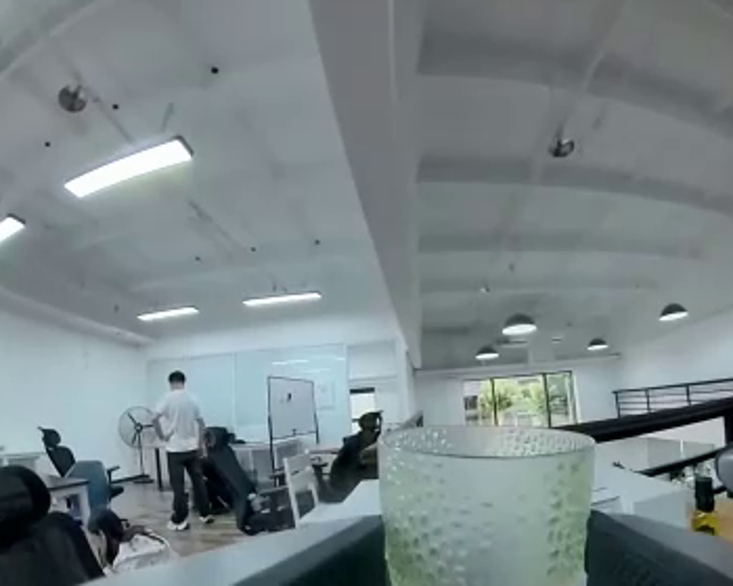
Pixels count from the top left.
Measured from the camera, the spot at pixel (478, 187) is 4.18 m away.
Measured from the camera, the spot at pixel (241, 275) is 6.56 m away.
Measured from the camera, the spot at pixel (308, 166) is 4.01 m away.
